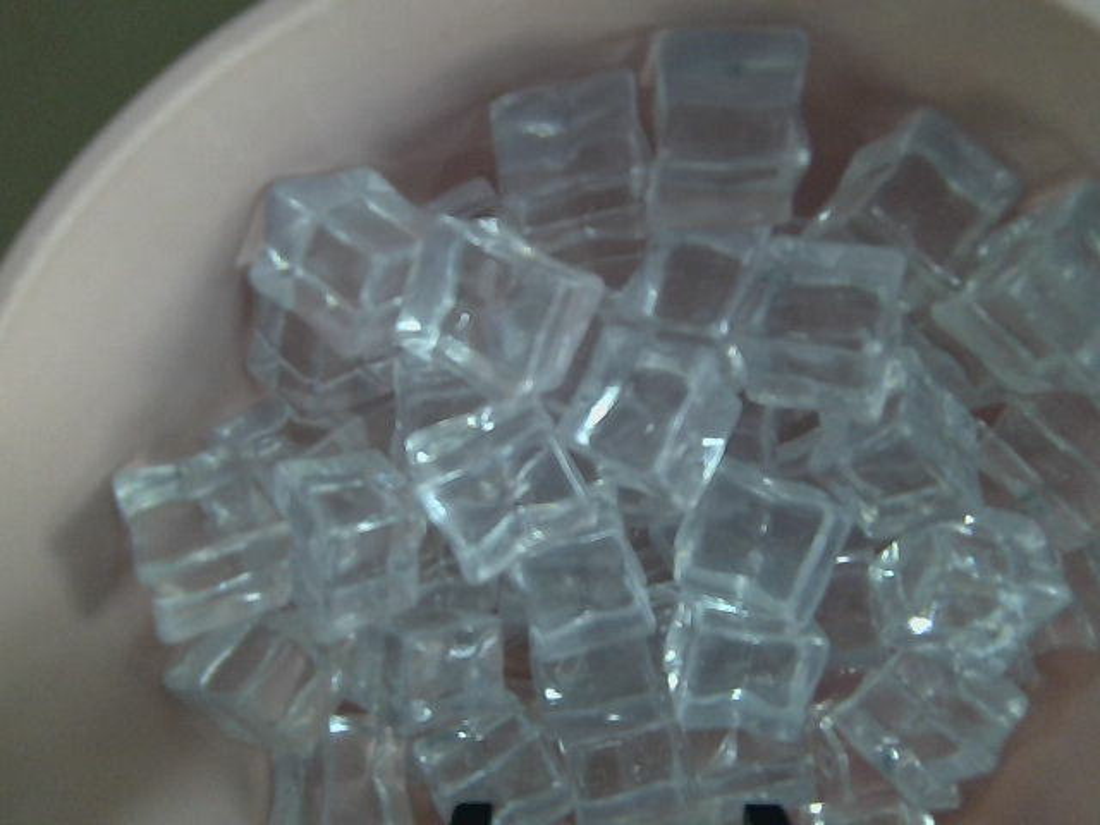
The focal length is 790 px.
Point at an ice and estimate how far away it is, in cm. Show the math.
Location: (922, 189)
Edge pixels: (853, 159), (975, 247)
Apparent size = √((975 - 853)² + (247 - 159)²) = 150 px
Actual size ≈ 2.4 cm
Depth = focal length × actual size / apparent size = 790 × 2.4 / 150 = 12.6 cm
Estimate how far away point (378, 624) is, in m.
0.141
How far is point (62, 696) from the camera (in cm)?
12.0
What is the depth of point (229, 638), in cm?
13.7
